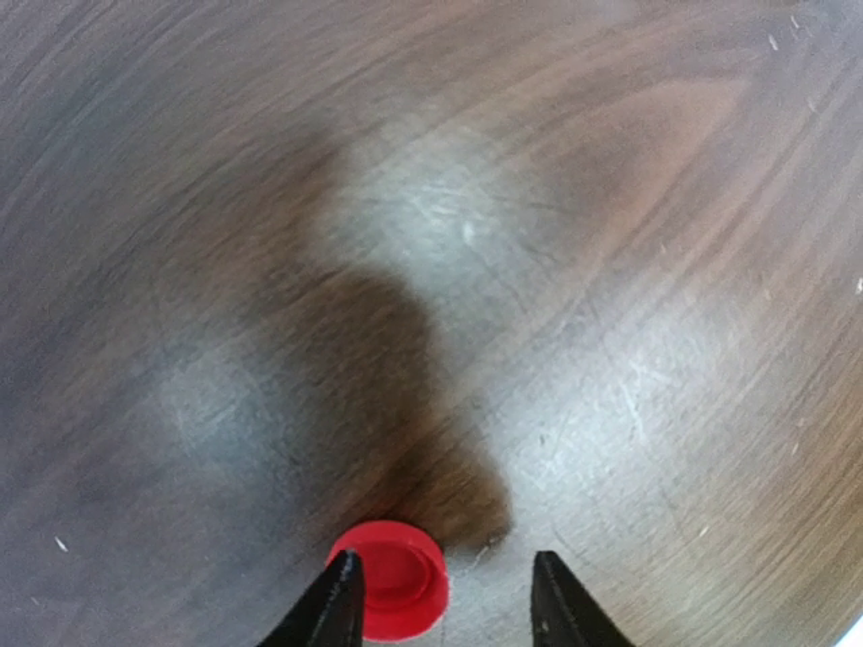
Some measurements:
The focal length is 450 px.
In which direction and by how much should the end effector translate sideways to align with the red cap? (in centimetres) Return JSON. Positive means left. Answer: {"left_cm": 1.1}
